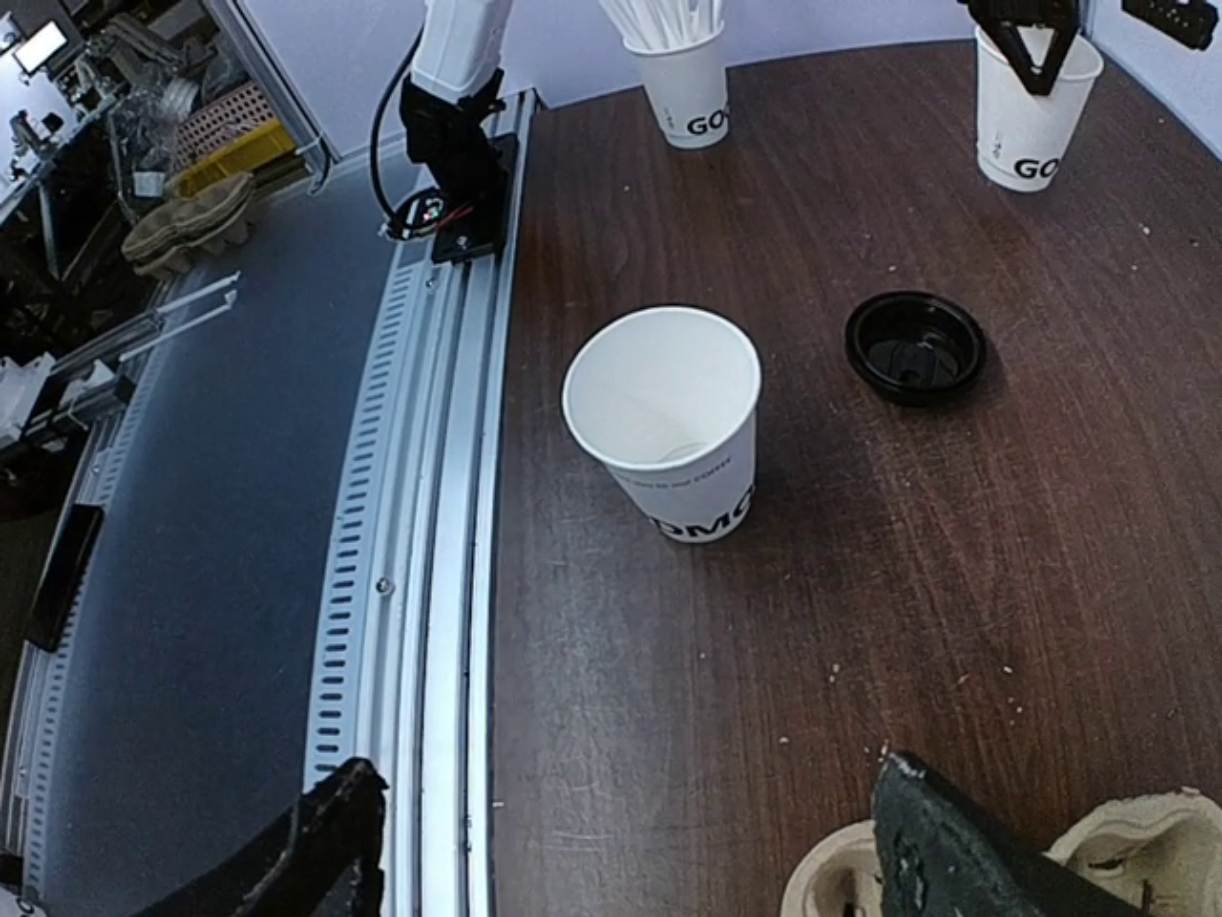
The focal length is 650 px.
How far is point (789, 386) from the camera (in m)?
0.39
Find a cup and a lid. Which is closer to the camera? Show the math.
Cup: at (659, 400), depth: about 28.3 cm
Lid: at (913, 344), depth: about 38.0 cm
Compare the depths: 28.3 < 38.0
Closer to the camera: cup
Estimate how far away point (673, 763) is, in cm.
29.8
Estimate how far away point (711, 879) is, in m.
0.26
